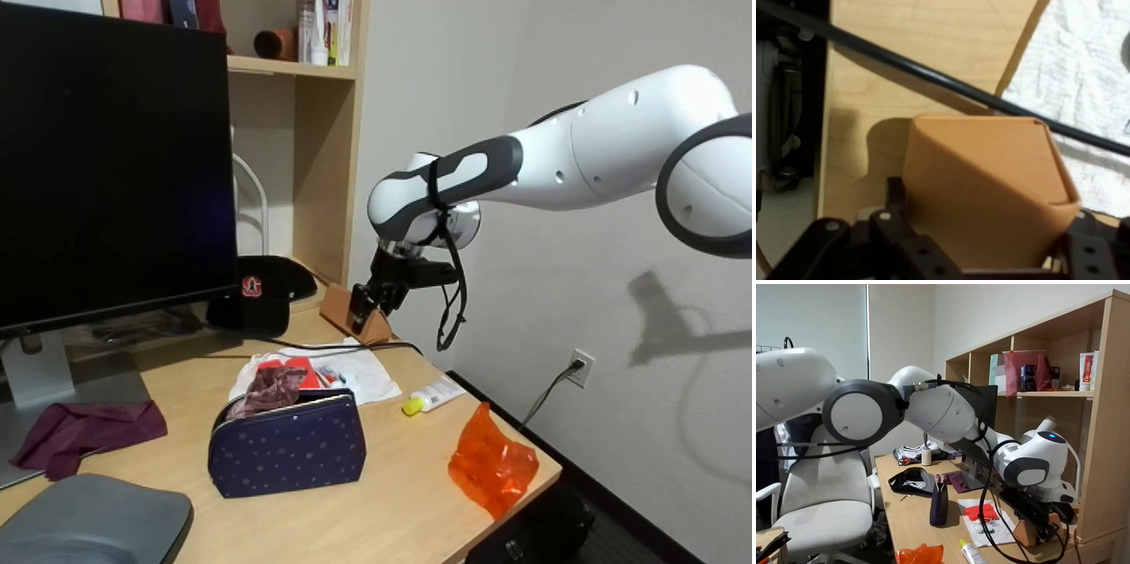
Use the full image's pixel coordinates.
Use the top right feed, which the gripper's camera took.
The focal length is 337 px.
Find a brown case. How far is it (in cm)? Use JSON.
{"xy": [989, 179], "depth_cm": 12.0}
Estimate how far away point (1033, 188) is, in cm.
11.6
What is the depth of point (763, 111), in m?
0.718
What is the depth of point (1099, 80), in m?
0.179
